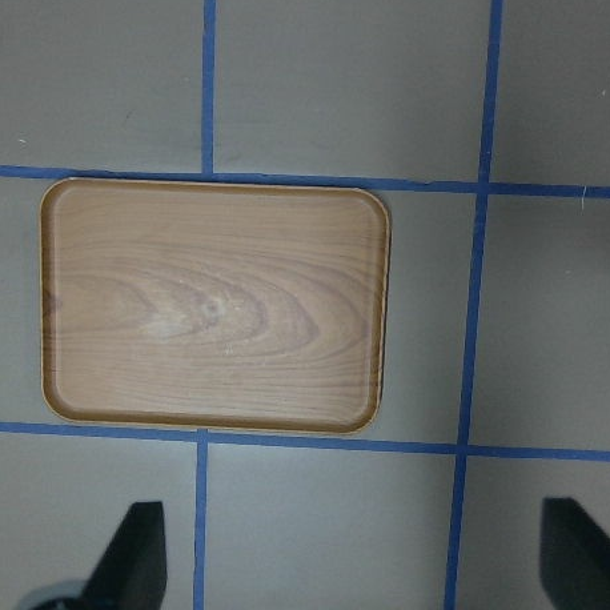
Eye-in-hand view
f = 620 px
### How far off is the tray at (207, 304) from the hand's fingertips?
around 16.2 inches

